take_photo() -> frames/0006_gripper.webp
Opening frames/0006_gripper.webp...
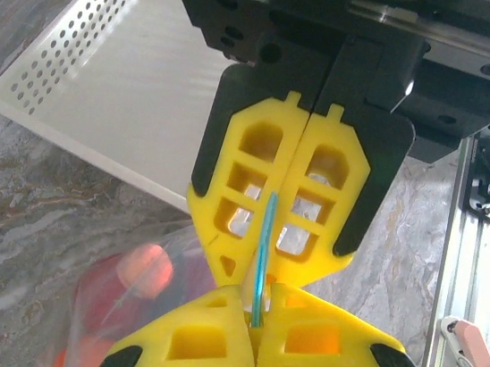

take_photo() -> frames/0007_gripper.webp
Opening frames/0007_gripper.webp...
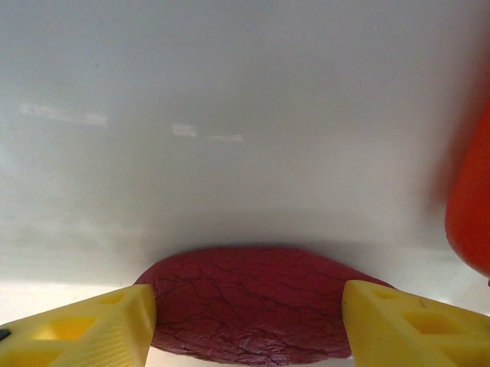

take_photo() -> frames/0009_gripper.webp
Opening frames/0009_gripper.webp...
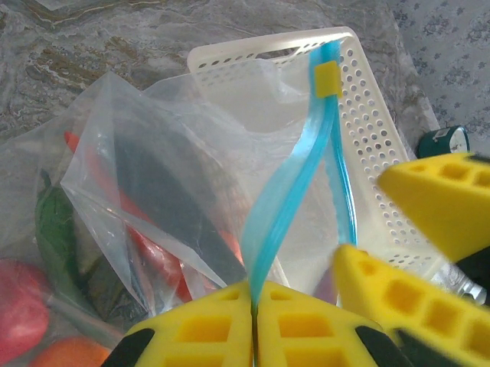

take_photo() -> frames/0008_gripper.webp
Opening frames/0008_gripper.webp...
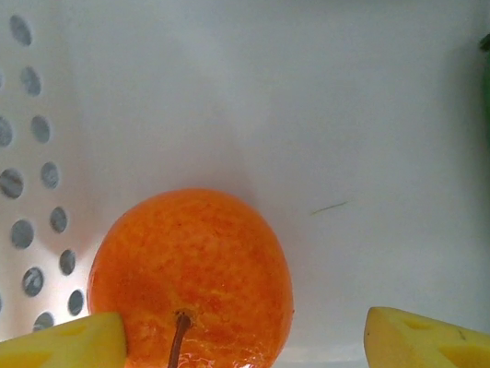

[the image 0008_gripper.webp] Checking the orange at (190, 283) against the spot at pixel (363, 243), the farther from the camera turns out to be the spot at pixel (363, 243).
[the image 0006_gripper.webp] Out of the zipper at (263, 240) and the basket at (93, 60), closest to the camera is the zipper.
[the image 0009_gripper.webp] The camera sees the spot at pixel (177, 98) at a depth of 34 centimeters.
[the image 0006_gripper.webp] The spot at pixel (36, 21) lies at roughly 42 centimeters from the camera.
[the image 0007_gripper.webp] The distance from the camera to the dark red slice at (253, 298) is 10 centimeters.
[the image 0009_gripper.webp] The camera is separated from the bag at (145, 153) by 30 centimeters.
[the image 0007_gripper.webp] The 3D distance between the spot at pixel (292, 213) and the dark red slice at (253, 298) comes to 3 centimeters.
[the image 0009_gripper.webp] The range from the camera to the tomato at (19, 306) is 22 centimeters.
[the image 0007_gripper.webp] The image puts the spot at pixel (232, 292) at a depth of 10 centimeters.
